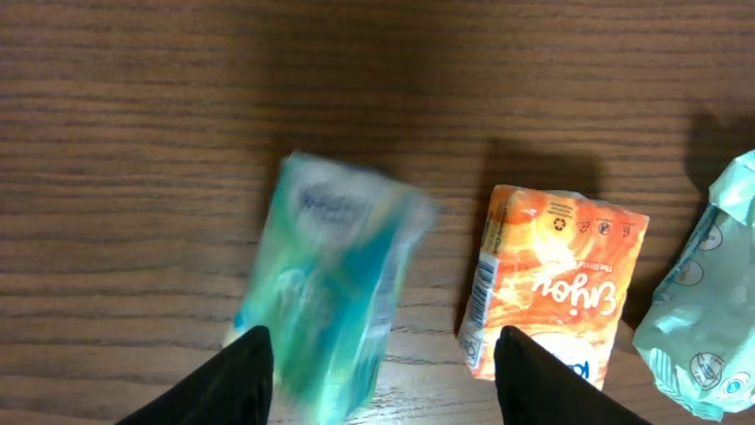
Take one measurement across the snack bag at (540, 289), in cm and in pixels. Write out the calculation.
Physical size ≈ 5.3 cm
Edges: (475, 274), (621, 309)
Apparent size = √((621 − 475)² + (309 − 274)²) = 150 px
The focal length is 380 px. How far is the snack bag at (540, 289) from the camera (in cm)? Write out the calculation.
Distance from the camera = focal length × physical size / apparent size = 380 × 5.3 / 150 = 13.4 cm
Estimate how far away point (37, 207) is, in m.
0.139
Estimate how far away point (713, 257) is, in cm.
15.9
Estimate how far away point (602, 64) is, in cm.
15.7
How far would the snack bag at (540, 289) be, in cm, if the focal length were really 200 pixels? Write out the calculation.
Distance from the camera = focal length × physical size / apparent size = 200 × 5.3 / 150 = 7.1 cm
